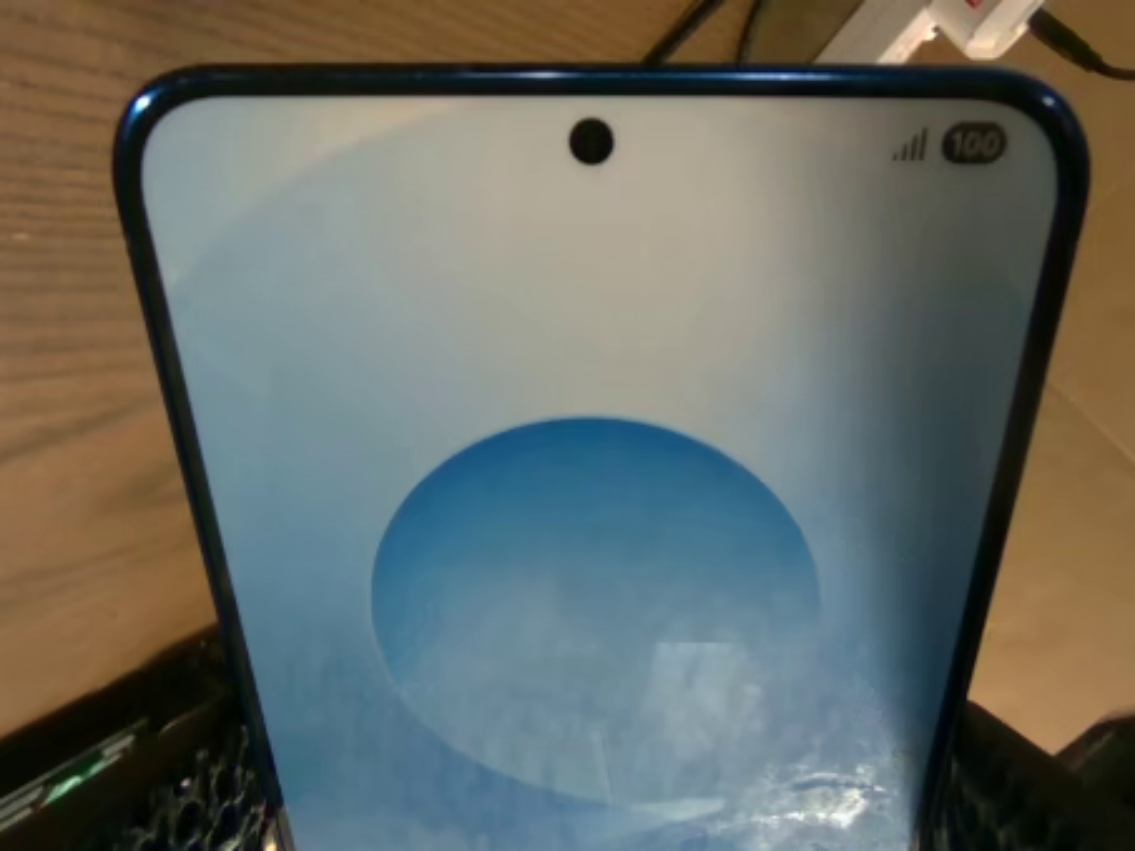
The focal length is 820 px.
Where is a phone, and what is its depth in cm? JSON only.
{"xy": [603, 325], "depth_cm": 6.7}
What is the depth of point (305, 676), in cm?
8.1
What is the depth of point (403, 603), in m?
0.077
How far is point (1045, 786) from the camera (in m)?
0.071
